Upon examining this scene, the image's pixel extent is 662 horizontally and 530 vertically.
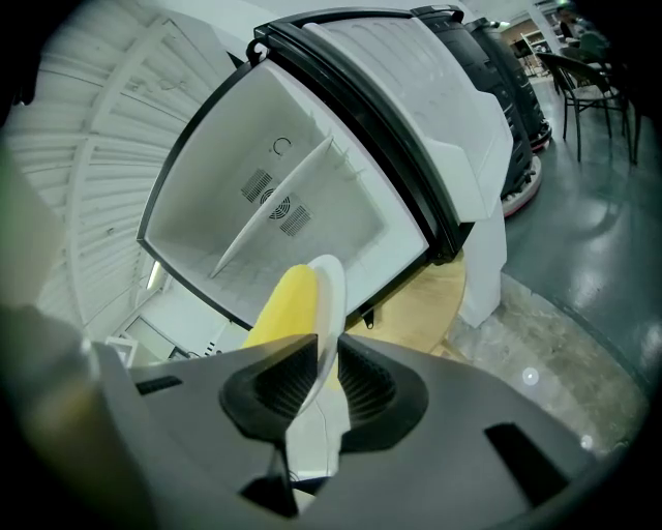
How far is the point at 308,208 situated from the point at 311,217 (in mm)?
27

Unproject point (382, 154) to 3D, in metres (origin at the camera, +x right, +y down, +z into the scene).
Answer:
(0.074, -0.152, 0.192)

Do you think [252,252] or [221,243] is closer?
[221,243]

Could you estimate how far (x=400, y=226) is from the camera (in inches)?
11.87

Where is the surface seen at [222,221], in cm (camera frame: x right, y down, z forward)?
(-30.8, -11.6, 39.0)

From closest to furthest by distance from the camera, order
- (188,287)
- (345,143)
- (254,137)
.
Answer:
1. (345,143)
2. (188,287)
3. (254,137)

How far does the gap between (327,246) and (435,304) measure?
32.5 cm

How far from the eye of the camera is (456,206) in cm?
19.5

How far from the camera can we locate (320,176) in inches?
14.85

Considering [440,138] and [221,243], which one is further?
[221,243]

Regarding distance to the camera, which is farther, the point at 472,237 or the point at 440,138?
the point at 472,237

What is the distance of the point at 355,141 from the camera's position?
0.189m

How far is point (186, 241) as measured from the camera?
0.906 feet

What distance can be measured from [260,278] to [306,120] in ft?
1.291

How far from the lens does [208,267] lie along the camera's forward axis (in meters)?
0.294

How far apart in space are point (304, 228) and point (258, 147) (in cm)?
25.2

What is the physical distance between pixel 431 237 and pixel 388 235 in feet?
0.417

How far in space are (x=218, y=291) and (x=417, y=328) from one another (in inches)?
15.23

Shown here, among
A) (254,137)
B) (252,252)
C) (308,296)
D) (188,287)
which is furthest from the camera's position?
(252,252)

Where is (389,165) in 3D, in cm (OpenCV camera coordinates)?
(8.6, -14.1, 19.9)

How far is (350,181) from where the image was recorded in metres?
0.379

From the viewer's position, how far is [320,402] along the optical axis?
89.2 cm

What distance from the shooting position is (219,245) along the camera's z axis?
0.367 meters

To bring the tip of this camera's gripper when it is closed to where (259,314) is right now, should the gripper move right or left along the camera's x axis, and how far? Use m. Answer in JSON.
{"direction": "left", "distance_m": 0.157}

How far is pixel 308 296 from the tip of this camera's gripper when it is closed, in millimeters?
40

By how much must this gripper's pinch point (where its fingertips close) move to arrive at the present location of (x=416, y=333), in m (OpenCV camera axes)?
(0.153, 0.070, 0.125)

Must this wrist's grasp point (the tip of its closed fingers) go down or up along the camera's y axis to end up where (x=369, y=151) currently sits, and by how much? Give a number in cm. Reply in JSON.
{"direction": "up", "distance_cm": 21.2}
